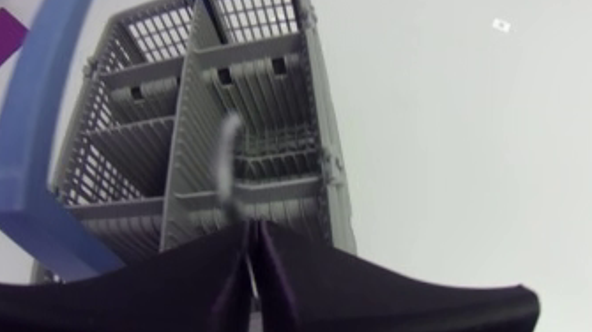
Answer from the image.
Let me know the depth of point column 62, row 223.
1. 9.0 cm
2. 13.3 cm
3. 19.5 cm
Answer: 1. 9.0 cm
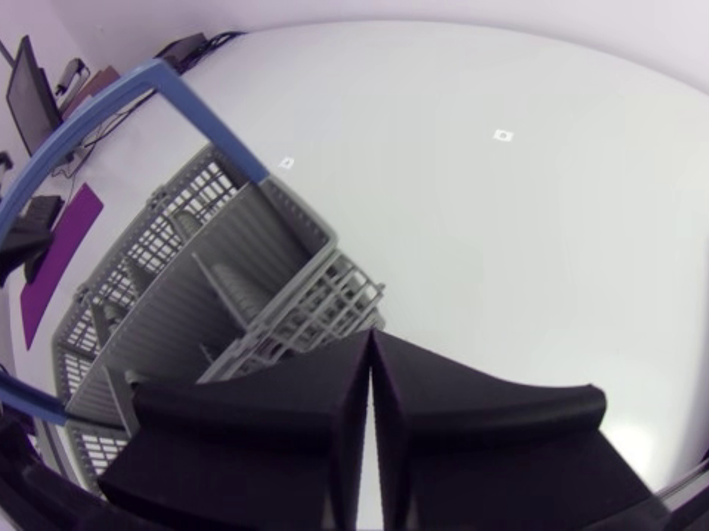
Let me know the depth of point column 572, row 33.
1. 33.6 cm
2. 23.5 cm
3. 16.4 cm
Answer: 1. 33.6 cm
